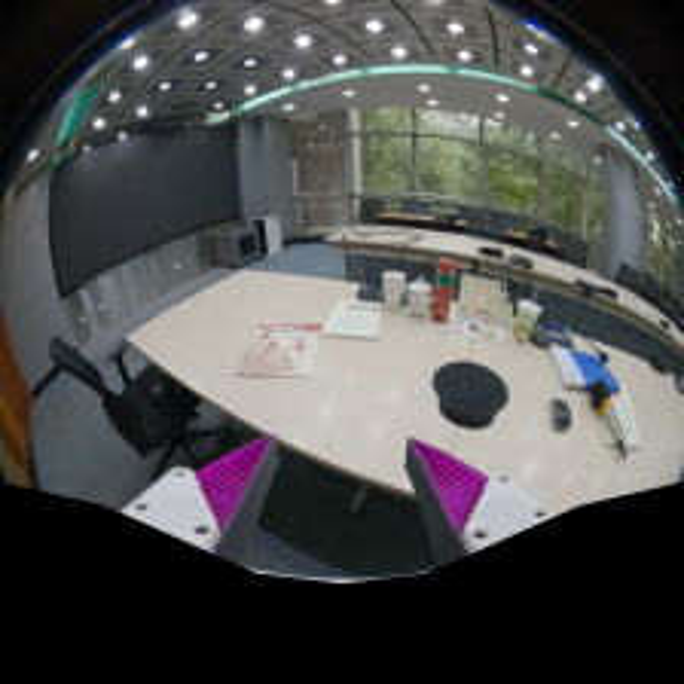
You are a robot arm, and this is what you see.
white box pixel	(355, 319)
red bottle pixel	(444, 297)
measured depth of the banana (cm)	No banana visible.
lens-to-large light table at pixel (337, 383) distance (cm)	66
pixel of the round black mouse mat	(468, 392)
